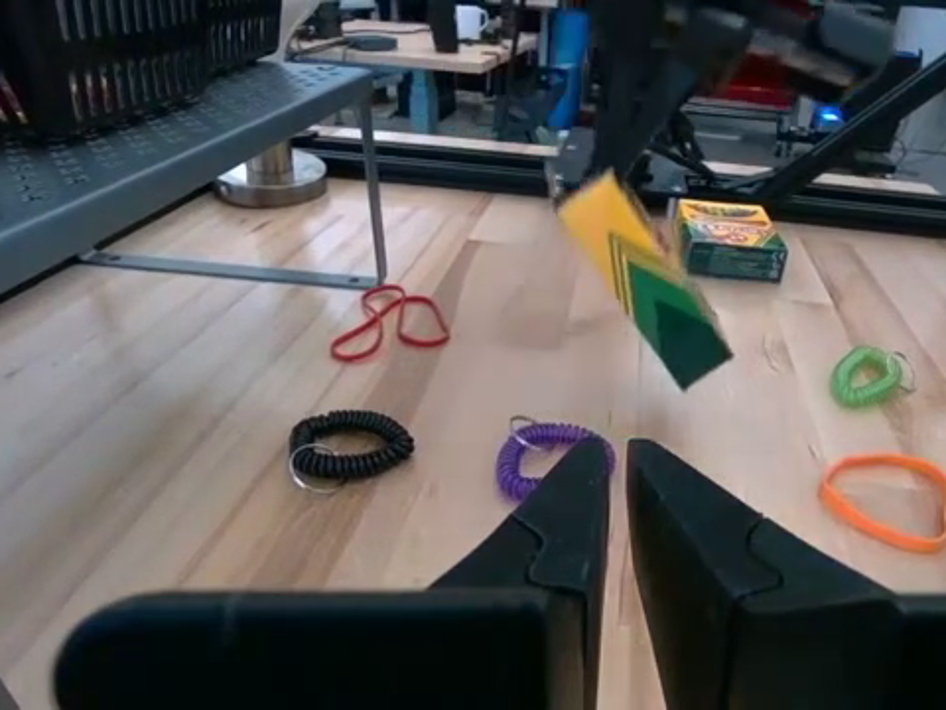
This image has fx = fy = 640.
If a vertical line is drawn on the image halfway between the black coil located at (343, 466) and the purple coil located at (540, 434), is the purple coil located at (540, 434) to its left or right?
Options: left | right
right

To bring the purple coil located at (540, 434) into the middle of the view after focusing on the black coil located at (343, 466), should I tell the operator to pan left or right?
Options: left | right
right

